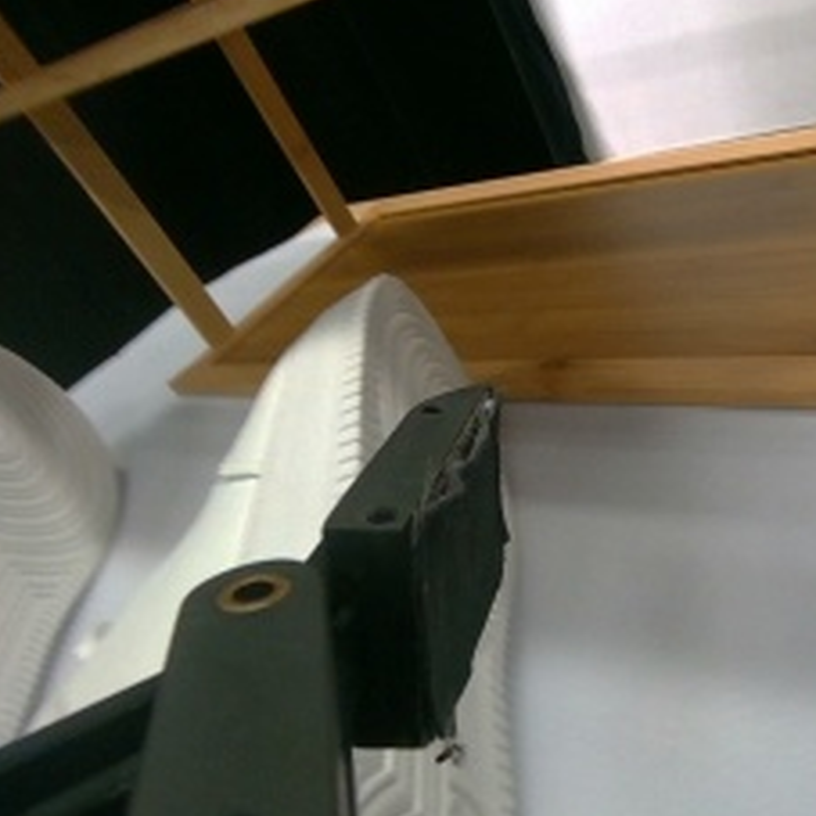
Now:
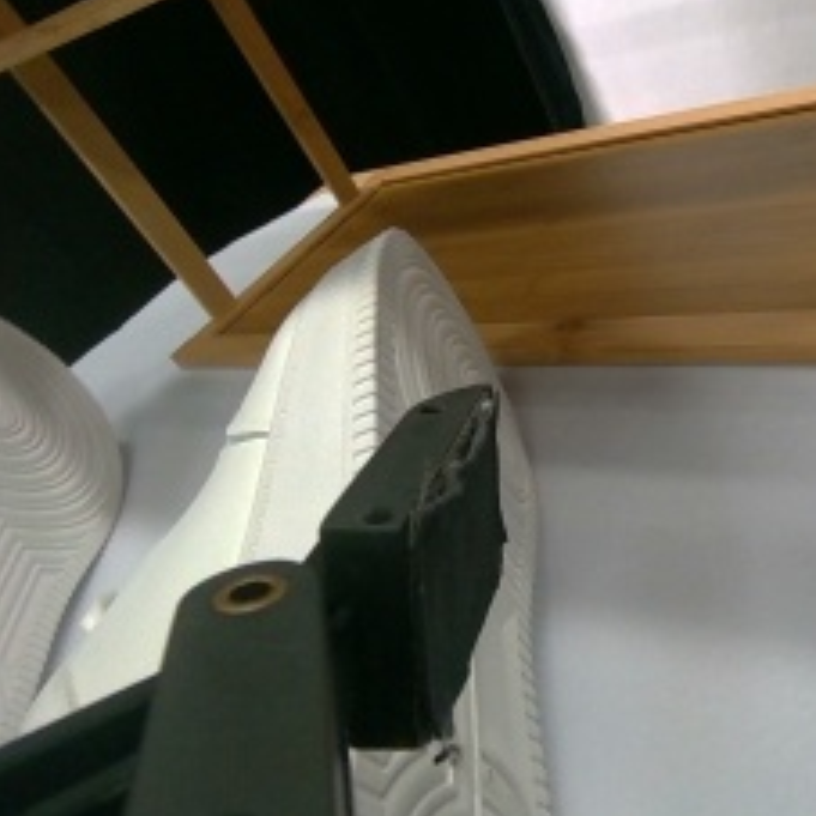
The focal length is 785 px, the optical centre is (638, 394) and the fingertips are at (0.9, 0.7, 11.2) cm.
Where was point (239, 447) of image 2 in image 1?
[232, 476]
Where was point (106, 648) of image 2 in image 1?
[100, 670]
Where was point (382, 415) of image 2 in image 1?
[365, 444]
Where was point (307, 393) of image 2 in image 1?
[299, 424]
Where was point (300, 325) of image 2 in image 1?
[295, 357]
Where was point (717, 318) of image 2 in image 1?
[695, 361]
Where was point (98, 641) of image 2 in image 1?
[93, 667]
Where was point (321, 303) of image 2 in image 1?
[316, 337]
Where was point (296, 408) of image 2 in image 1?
[288, 438]
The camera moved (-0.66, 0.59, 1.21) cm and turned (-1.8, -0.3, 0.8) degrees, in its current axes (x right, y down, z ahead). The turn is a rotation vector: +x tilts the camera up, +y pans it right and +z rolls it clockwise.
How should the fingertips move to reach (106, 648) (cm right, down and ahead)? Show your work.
In image 1: (100, 670)
Lens distortion: small
Corrected for the turn = (100, 670) rotated by (1.8, 0.3, -0.8) degrees = (115, 649)
Shift in x = 115 - 106 = 9 px, too small to triangulate
Estimated depth ≈ 17.4 cm
Right of the camera = (x - centre x) · depth / focal length = (106 - 638) · 17.4 / 785 = -11.8 cm
Down from the camera = (y - centre y) · depth / focal length = (648 - 394) · 17.4 / 785 = 5.6 cm
From the fingertips = (right, down, depth) - fingertips = (-11.8, 5.6, 17.4) - (0.9, 0.7, 11.2) = (-12.7, 4.9, 6.2) cm
Between the fingers? no
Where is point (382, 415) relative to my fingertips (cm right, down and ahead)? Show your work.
In image 1: (365, 444)
Lens distortion: small
Corrected for the turn = (365, 444) rotated by (1.8, 0.3, -0.8) degrees = (371, 423)
Shift in x = 371 - 382 = -11 px
Pixels from centre = 371 - 638 = -267 px
Depth = (focal length · move right - pixels from centre · move ahead) / shift = (785 · (-0.66) - (-267) · 1.21) / (-11) = (-518.1 - (-323.07)) / (-11) = -195.03 / (-11) = 17.7 cm
Right of the camera = (x - centre x) · depth / focal length = (382 - 638) · 17.7 / 785 = -5.8 cm
Down from the camera = (y - centre y) · depth / focal length = (415 - 394) · 17.7 / 785 = 0.5 cm
From the fingertips = (right, down, depth) - fingertips = (-5.8, 0.5, 17.7) - (0.9, 0.7, 11.2) = (-6.7, -0.2, 6.5) cm
Between the fingers? no
